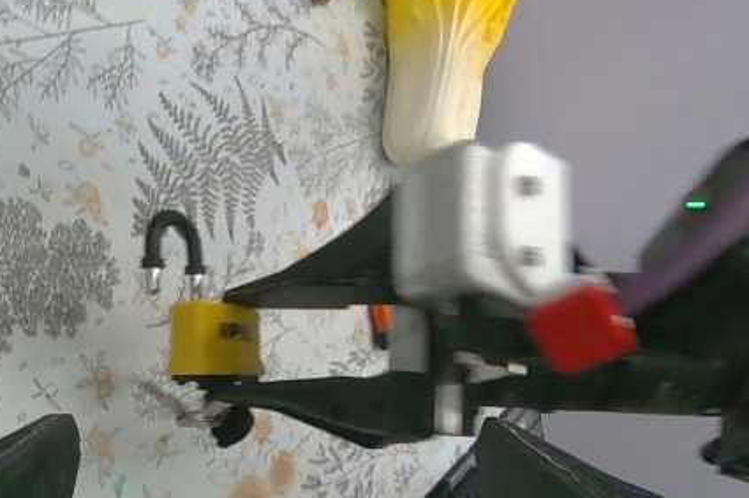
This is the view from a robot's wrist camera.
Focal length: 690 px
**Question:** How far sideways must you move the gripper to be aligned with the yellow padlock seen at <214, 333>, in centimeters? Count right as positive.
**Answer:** -3.1

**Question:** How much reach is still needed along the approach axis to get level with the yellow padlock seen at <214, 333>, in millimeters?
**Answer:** 124

